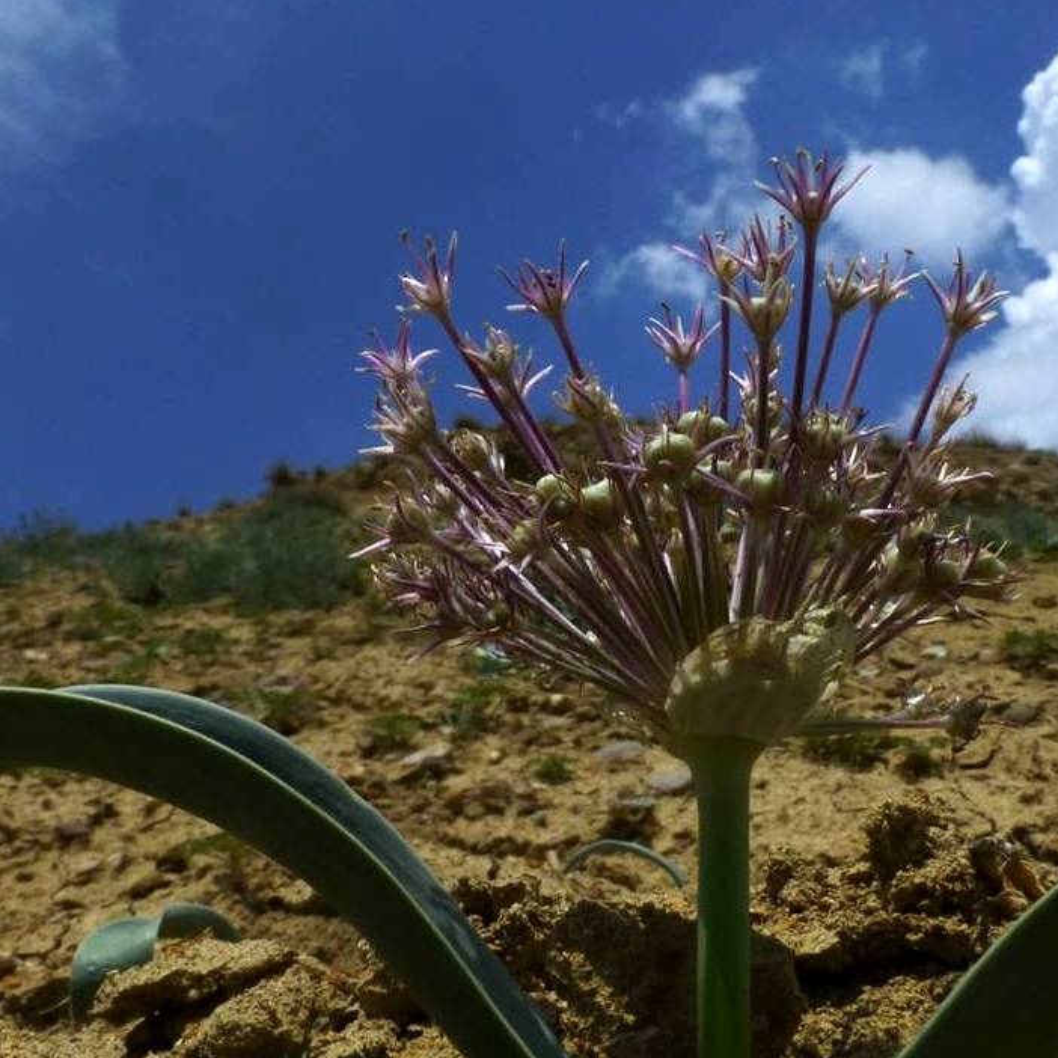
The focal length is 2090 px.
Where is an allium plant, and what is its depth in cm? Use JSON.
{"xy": [695, 552], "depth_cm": 33.0}
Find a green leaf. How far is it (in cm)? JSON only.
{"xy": [134, 947], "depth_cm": 41.3}
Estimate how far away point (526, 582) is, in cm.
33.3
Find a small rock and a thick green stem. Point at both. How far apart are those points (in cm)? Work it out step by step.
Small rock: pixel (189, 975), depth ≈ 39.8 cm
Thick green stem: pixel (724, 986), depth ≈ 32.0 cm
Gap across the image ≈ 10.0 cm
Depth gap = 39.8 − 32.0 = 7.8 cm
Distance = √(gap across the image² + depth gap²) = √(10.0² + 7.8²) = 12.7 cm
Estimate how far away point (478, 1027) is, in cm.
29.1
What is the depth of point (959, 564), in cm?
33.4
